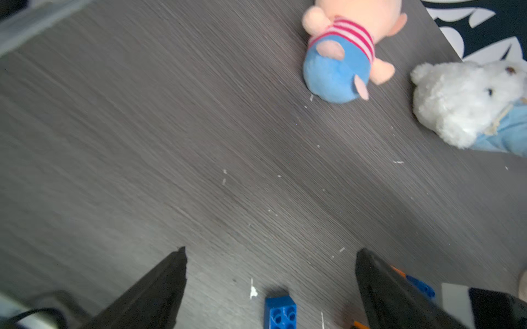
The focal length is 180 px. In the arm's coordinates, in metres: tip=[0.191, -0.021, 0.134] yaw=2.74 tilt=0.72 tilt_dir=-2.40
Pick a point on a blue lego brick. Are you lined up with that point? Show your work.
Blue lego brick: at (281, 312)
Where the gripper would land if lowered straight down: (229, 226)
Gap right in the image ≈ 0.054 m
Gap up in the image ≈ -0.083 m
Image right, in the arm's axes = (cos(yaw), sin(yaw)) = (cos(2.74), sin(2.74)) = (-0.920, 0.391)
Image up, in the arm's axes = (-sin(yaw), cos(yaw)) = (-0.391, -0.920)
Move = gap right × image right + gap up × image up = 0.054 × (-0.920, 0.391) + (-0.083) × (-0.391, -0.920) = (-0.017, 0.097) m
New position = tip + move = (0.191, -0.021) + (-0.017, 0.097) = (0.174, 0.076) m
Distance to move = √((-0.017)² + 0.097²) = 0.098 m
Lined up (within 0.02 m)? 0.098 ≥ 0.02, so no
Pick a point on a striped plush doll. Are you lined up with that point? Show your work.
Striped plush doll: at (342, 51)
Where the gripper would land if lowered straight down: (229, 226)
Gap right in the image ≈ 0.098 m
Gap up in the image ≈ 0.171 m
Image right, in the arm's axes = (cos(yaw), sin(yaw)) = (cos(2.74), sin(2.74)) = (-0.920, 0.391)
Image up, in the arm's axes = (-sin(yaw), cos(yaw)) = (-0.391, -0.920)
Move = gap right × image right + gap up × image up = 0.098 × (-0.920, 0.391) + 0.171 × (-0.391, -0.920) = (-0.157, -0.119) m
New position = tip + move = (0.191, -0.021) + (-0.157, -0.119) = (0.034, -0.140) m
Distance to move = √((-0.157)² + (-0.119)²) = 0.197 m
Lined up (within 0.02 m)? 0.197 ≥ 0.02, so no
